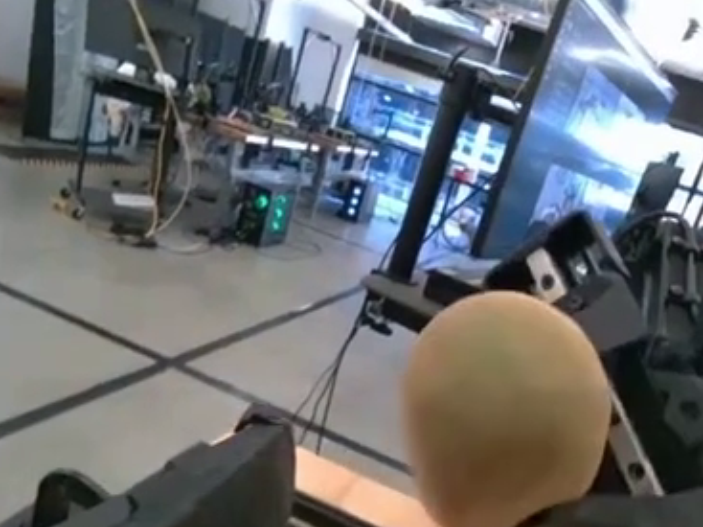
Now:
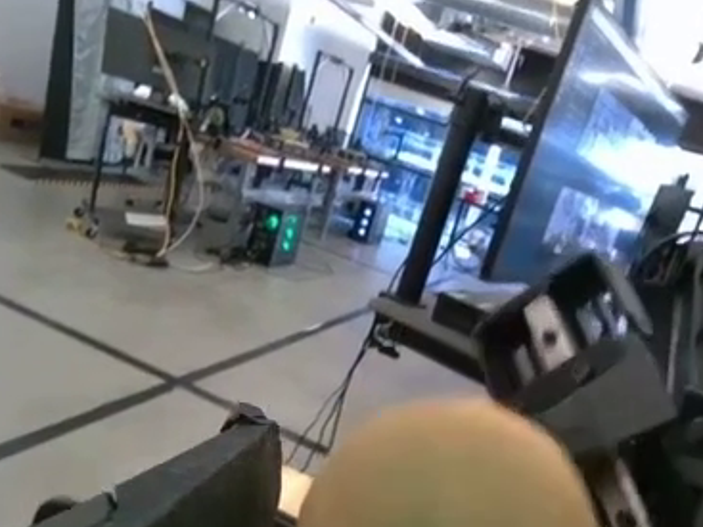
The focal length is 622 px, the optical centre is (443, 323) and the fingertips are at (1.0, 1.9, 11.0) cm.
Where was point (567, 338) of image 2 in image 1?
[562, 281]
